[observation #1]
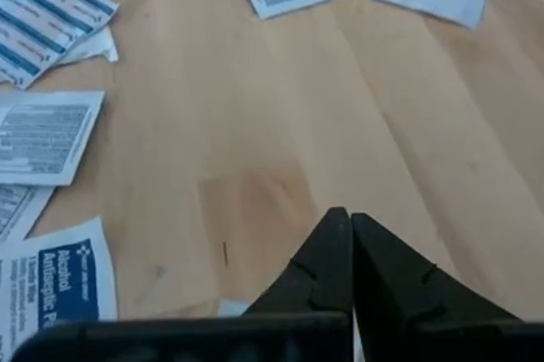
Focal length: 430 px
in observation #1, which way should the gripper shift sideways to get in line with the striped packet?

left

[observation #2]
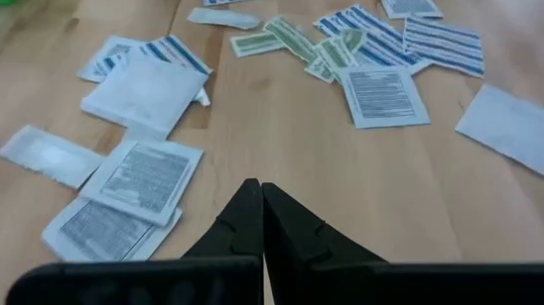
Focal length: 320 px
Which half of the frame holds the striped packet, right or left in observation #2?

right

